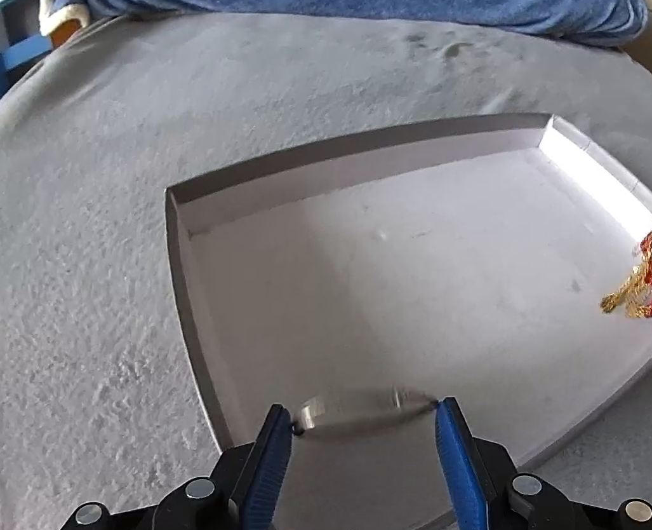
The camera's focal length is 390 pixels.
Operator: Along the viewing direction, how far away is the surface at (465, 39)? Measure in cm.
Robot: 53.6 centimetres
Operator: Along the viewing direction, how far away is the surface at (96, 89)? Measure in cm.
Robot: 39.2 centimetres
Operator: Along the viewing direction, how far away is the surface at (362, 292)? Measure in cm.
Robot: 18.9 centimetres
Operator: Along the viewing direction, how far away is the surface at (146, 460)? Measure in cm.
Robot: 13.5 centimetres
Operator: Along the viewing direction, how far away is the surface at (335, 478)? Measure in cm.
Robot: 13.0 centimetres
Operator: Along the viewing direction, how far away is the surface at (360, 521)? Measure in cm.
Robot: 11.9 centimetres
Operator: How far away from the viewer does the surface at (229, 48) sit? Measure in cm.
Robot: 45.6 centimetres
